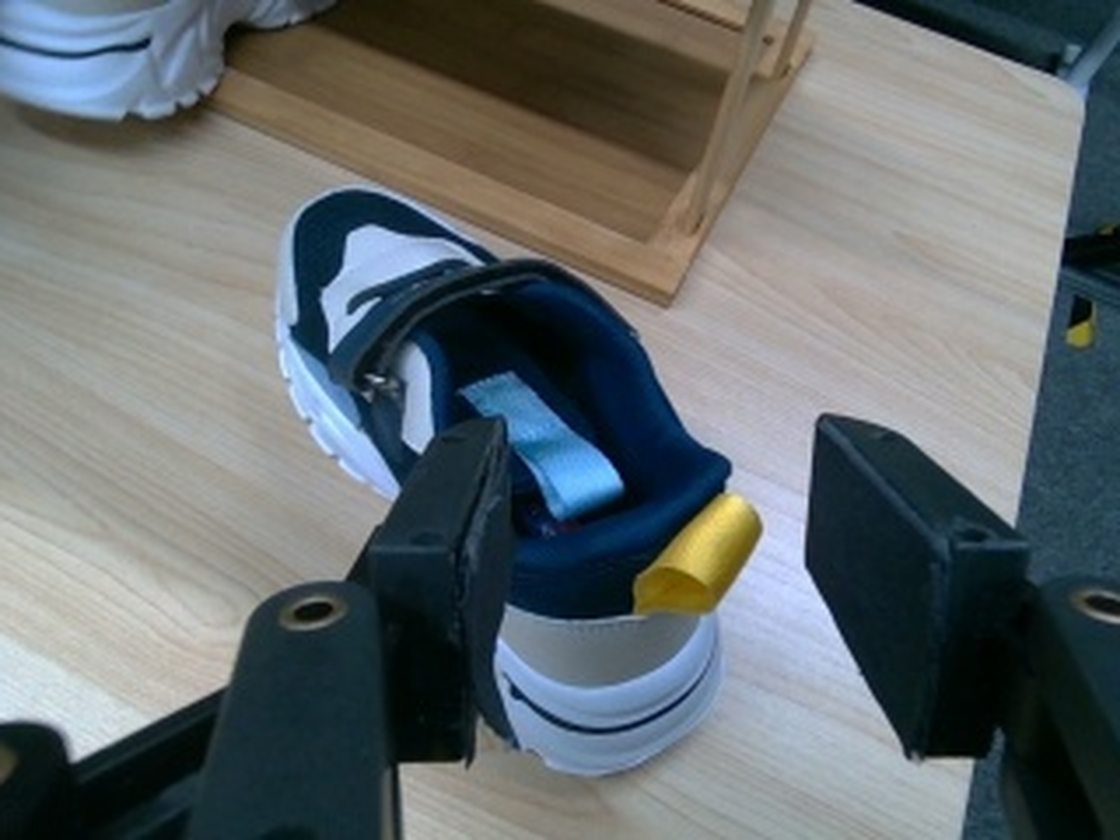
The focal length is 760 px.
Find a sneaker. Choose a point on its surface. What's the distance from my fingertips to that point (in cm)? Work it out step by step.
Where the fingertips would meet: at (657, 464), depth ≈ 11.2 cm
Sneaker: at (589, 673), depth ≈ 19.7 cm
Ahead = object depth - fingertip depth = 19.7 - 11.2 = 8.5 cm
Right of the fingertips ≈ -1.1 cm
Down from the fingertips ≈ 5.9 cm
Total distance = √(ahead² + right² + down²) = √(8.5² + (-1.1)² + 5.9²) = 10.4 cm
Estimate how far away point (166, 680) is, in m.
0.229
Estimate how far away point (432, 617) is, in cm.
7.3
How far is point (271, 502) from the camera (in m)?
0.262
